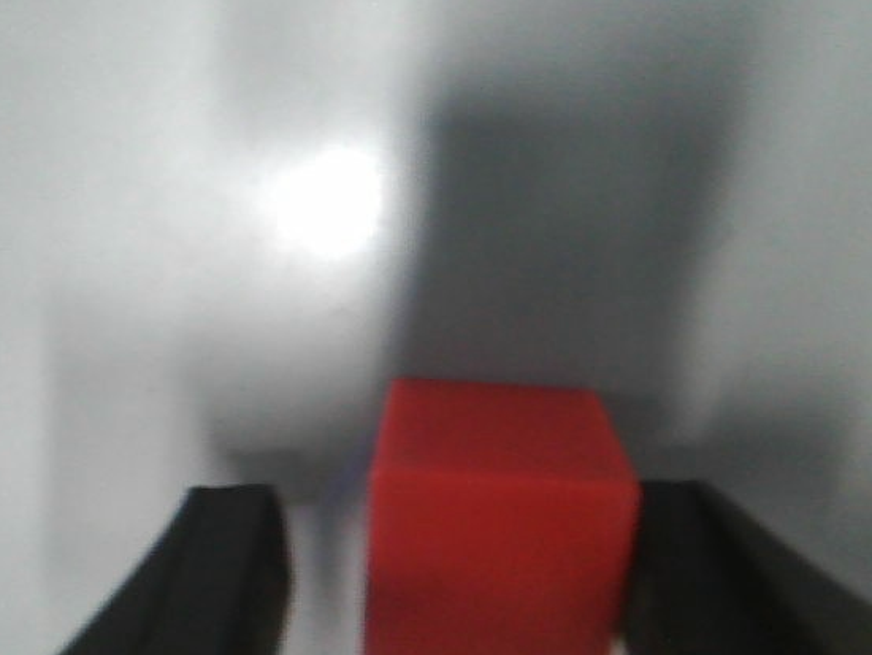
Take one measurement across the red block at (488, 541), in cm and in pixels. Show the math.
True size ~ 3.4 cm
Edges: (369, 533), (630, 551)
Size in pixels = sqrt((630 - 369)**2 + (551 - 533)**2) = 262 px
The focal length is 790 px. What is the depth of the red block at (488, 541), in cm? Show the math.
Distance from the camera = focal length * true size / size in pixels = 790 * 3.4 / 262 = 10.3 cm
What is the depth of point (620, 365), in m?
0.13
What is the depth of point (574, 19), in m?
0.12
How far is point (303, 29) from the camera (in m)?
0.12
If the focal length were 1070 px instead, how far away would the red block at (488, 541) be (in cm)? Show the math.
Distance from the camera = focal length * true size / size in pixels = 1070 * 3.4 / 262 = 13.9 cm
